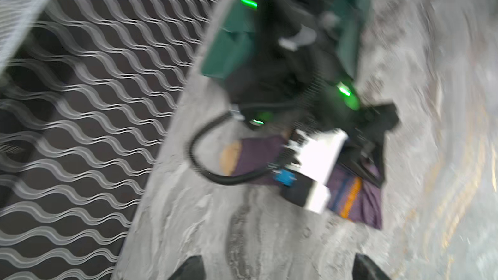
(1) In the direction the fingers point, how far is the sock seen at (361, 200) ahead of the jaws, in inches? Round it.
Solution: 7
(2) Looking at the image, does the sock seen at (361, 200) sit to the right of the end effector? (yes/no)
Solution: Yes
